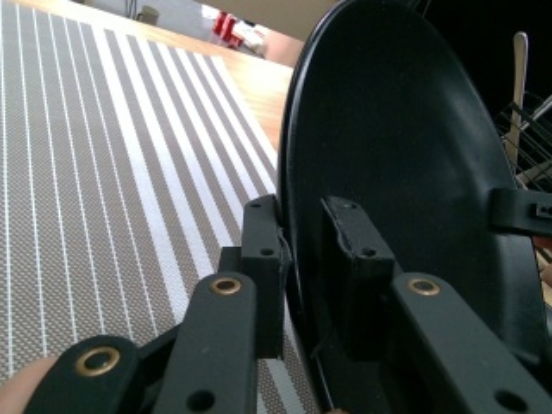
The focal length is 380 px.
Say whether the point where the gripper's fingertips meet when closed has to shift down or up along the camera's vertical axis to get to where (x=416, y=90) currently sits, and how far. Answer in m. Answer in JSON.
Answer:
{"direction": "up", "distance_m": 0.072}

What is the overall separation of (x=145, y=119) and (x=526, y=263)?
29.3 cm

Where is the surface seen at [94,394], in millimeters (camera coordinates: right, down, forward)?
(-24, 25, 49)

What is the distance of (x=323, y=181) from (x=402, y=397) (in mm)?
95

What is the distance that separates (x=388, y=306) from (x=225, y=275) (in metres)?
0.032

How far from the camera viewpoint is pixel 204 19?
7.721ft

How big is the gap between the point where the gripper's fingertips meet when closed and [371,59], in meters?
0.116

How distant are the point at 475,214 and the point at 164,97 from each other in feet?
0.907

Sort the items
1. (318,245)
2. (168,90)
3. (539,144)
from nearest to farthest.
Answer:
(318,245) < (168,90) < (539,144)

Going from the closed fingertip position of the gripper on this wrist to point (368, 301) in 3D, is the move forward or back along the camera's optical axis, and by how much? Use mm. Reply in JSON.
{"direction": "back", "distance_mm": 36}

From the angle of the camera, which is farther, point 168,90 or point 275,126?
point 275,126

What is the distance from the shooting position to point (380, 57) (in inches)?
7.49

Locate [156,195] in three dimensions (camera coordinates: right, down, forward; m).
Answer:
(-0.084, -0.008, 0.260)

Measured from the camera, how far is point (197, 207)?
0.893 feet

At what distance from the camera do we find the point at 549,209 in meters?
0.214

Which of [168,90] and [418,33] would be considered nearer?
[418,33]

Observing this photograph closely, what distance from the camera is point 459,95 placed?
0.744 feet

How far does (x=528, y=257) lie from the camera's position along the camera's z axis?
228mm

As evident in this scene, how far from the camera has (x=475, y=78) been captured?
1398 mm

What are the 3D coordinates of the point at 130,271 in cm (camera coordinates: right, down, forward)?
(-8.3, 3.7, 21.1)

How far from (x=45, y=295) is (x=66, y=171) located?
0.089m

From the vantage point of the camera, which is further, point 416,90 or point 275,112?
point 275,112

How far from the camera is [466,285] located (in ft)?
0.686

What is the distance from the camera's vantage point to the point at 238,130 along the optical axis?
1.226 ft

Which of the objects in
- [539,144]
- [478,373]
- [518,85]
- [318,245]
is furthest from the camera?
[539,144]

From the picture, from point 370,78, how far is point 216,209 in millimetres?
146

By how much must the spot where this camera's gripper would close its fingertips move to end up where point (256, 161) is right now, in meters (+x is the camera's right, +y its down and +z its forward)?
(-0.025, -0.050, 0.237)
